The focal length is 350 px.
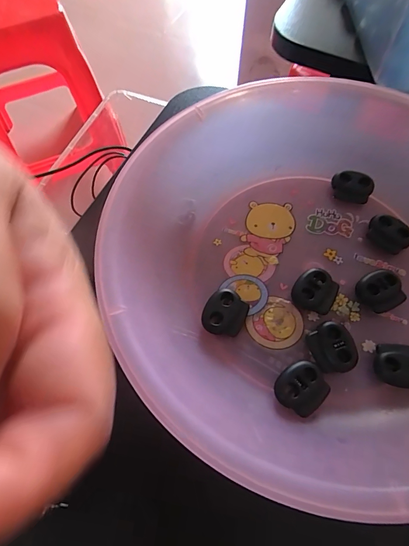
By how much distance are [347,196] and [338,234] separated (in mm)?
25

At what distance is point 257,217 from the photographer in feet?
0.620

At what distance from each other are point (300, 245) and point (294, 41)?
0.176 m

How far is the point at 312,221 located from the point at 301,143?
0.157 feet

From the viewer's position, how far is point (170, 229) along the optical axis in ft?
0.589

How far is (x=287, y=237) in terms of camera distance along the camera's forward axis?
18.4 centimetres

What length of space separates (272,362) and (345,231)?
80 millimetres

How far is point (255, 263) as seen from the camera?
17.7cm

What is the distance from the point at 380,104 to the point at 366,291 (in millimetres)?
98

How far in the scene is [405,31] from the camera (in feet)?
0.662

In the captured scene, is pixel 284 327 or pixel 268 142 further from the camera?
pixel 268 142

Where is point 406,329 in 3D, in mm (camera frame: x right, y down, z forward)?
(93, 26, 163)

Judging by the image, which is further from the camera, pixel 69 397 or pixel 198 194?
pixel 198 194

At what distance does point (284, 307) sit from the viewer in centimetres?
16.6

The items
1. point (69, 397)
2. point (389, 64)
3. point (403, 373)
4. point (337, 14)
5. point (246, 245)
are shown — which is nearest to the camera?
point (69, 397)

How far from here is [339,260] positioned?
0.581 feet

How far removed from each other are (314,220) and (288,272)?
36 mm

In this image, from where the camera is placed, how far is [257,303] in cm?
16.7

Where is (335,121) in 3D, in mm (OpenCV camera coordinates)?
(72, -83, 193)

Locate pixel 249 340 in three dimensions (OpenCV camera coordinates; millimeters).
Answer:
(20, 31, 160)

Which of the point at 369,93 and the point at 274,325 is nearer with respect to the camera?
the point at 274,325

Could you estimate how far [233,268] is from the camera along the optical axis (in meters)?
0.176

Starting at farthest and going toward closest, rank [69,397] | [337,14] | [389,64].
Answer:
[337,14]
[389,64]
[69,397]
